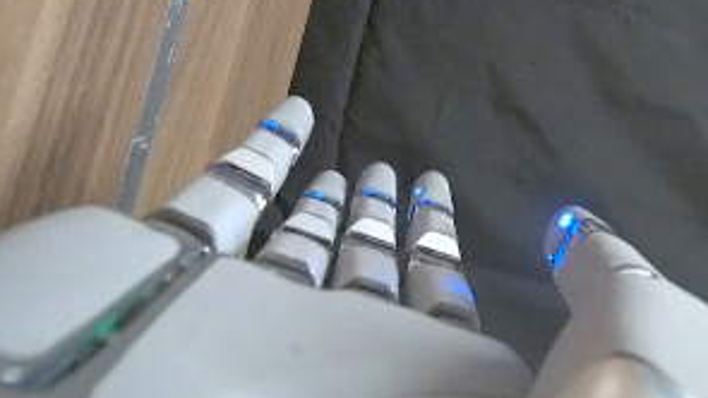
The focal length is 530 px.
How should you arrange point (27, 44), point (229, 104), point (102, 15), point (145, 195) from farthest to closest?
point (229, 104), point (145, 195), point (102, 15), point (27, 44)

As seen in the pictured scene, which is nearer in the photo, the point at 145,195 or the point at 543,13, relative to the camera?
the point at 145,195

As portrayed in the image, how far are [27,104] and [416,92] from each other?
0.397 meters

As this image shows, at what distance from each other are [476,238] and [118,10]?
39.2cm

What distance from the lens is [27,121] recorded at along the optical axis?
19.2cm

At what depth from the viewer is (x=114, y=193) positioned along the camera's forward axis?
0.257 m

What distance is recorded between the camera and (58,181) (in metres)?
0.217

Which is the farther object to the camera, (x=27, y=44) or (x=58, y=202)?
(x=58, y=202)

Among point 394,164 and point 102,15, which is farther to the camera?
point 394,164

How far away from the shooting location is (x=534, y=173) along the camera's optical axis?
53.6 cm

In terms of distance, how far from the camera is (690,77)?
1.771 ft

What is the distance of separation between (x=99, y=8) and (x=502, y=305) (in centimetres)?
43.3

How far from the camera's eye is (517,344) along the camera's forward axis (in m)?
0.529

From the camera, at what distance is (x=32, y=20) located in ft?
0.591

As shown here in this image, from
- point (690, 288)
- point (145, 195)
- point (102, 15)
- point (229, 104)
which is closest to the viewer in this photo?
point (102, 15)

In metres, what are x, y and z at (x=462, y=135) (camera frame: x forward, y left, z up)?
(0.539, -0.116, 0.061)

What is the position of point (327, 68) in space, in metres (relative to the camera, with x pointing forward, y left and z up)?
(0.545, 0.021, 0.123)

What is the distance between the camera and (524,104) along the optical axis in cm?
54.0

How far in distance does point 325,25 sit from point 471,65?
0.507ft

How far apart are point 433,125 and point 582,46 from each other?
0.622ft

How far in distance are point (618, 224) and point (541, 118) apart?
0.444ft

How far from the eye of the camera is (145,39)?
0.246m

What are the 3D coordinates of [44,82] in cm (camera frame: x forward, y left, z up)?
(19.4, 9.5, 3.6)
